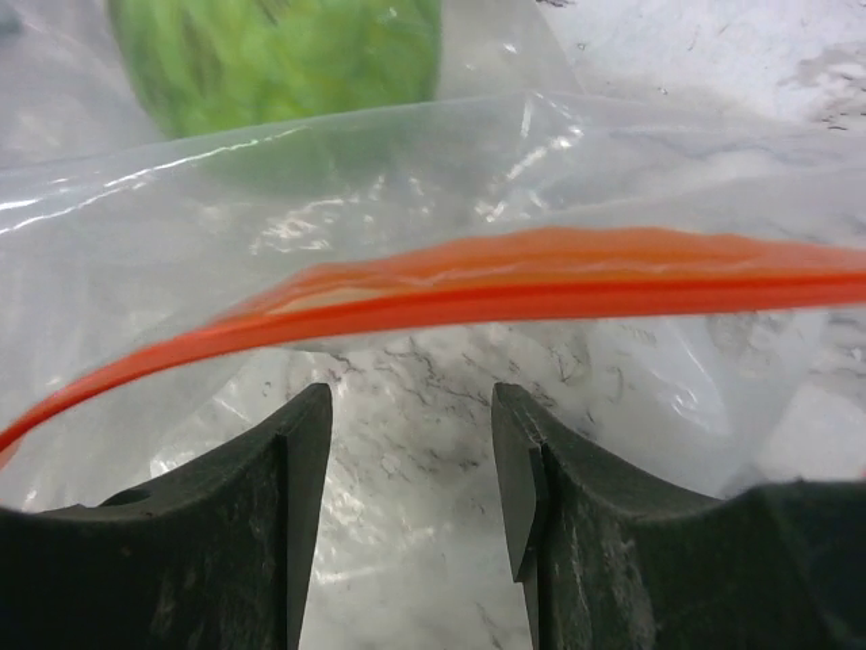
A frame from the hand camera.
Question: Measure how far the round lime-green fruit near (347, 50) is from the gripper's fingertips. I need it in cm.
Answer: Approximately 13.1 cm.

